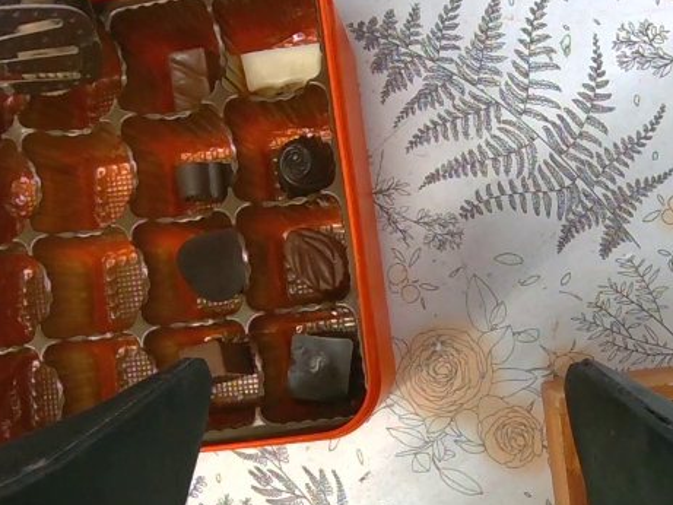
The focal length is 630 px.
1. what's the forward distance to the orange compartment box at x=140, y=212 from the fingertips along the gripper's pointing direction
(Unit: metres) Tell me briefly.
Roughly 0.11 m.
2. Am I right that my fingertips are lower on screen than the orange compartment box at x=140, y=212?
Yes.
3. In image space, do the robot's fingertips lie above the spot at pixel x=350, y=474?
Yes.
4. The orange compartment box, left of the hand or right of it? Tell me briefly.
Left!
